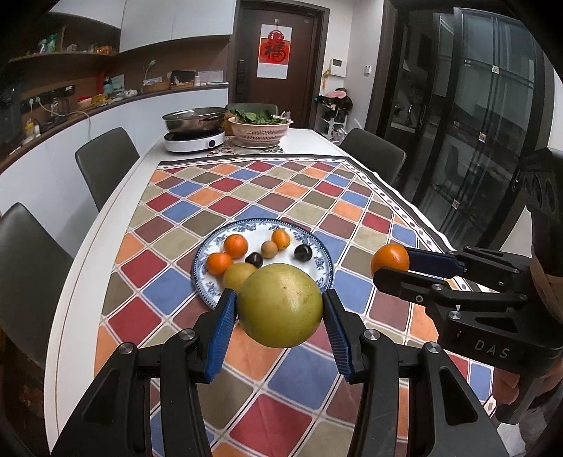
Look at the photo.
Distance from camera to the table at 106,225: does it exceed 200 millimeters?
Yes

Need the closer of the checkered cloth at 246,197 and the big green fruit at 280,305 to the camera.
The big green fruit

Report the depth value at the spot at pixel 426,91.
1062 millimeters

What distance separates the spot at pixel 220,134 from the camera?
732 millimeters

